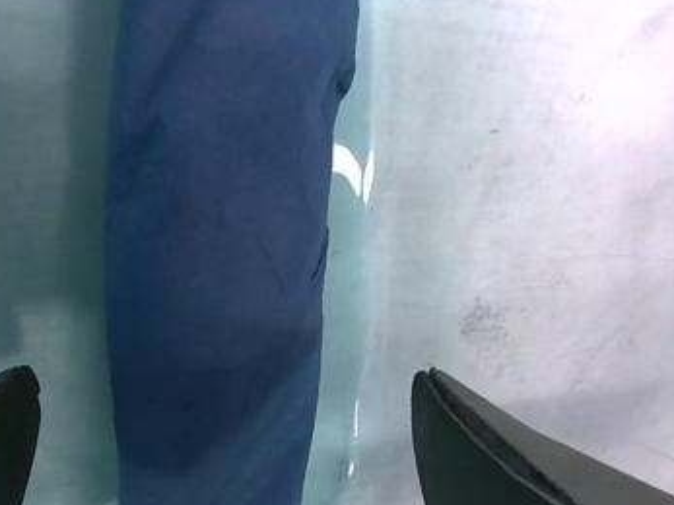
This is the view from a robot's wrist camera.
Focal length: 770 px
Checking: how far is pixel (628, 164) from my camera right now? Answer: 8.7 in
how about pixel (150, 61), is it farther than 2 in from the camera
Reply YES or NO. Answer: YES
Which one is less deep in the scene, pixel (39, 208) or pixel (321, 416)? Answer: pixel (39, 208)
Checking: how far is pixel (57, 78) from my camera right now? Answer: 5.3 in
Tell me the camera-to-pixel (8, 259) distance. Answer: 5.7 in
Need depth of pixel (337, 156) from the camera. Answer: 6.8 in
